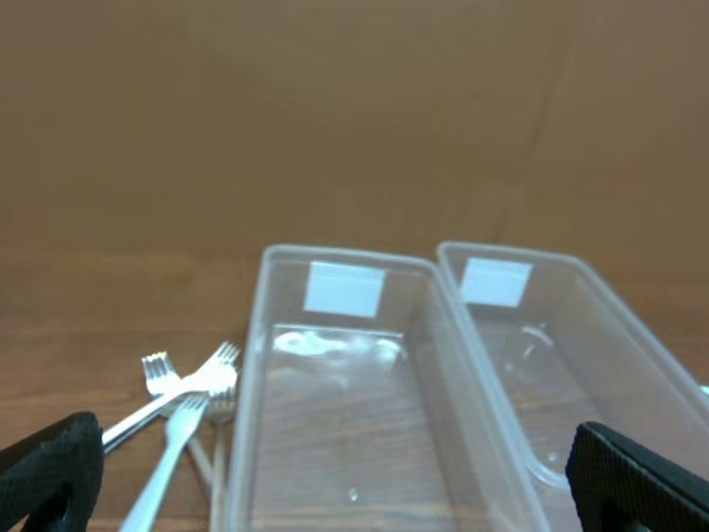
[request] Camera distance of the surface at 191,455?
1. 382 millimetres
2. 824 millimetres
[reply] 1. 382 millimetres
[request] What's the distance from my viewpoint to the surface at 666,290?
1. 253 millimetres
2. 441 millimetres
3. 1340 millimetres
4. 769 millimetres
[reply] 4. 769 millimetres
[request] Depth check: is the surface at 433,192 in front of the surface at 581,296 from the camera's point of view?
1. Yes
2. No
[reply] 2. No
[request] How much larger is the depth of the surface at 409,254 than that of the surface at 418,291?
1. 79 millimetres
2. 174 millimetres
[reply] 2. 174 millimetres
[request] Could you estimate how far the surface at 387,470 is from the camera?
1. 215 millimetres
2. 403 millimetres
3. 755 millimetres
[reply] 2. 403 millimetres
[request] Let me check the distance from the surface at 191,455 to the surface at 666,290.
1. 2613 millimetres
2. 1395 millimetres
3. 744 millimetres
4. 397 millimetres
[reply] 3. 744 millimetres
